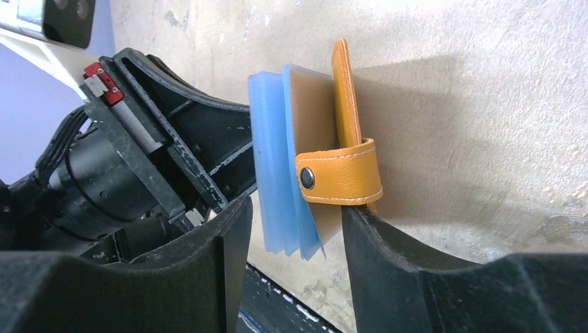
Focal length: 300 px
- Q: how far are the fingertips from the strap at pixel (338, 171)?
- Approximately 42 mm.
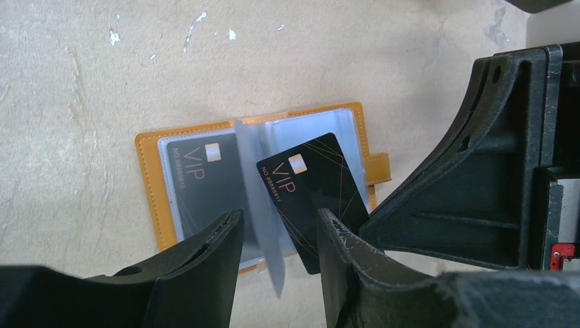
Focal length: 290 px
- Q: how far are the fingertips from the dark credit card at pixel (307, 177)?
- Approximately 35 mm.
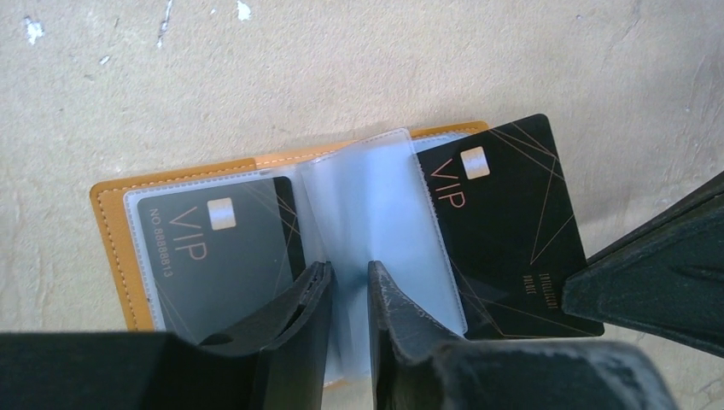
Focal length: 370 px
- Q: how far are the fingertips from the dark credit card at pixel (493, 172)?
- Approximately 68 mm.
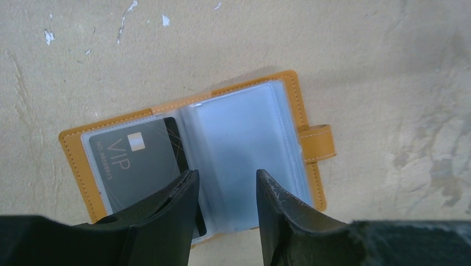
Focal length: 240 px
- Q: how far are the fingertips from the card holder at pixel (246, 131)?
- Approximately 30 mm.
